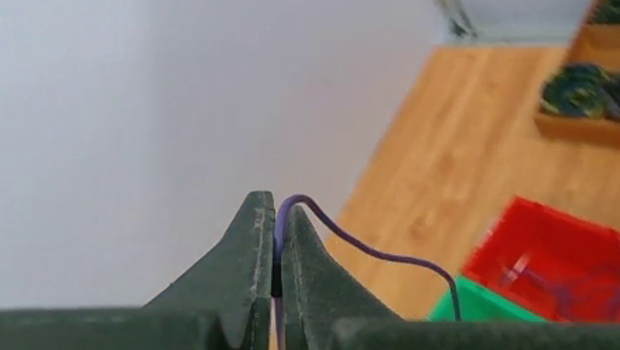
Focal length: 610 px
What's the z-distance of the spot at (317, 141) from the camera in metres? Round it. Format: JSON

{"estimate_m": 0.95}

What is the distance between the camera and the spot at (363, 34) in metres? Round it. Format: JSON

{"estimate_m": 0.98}

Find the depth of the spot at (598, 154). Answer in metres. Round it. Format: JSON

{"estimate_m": 0.82}

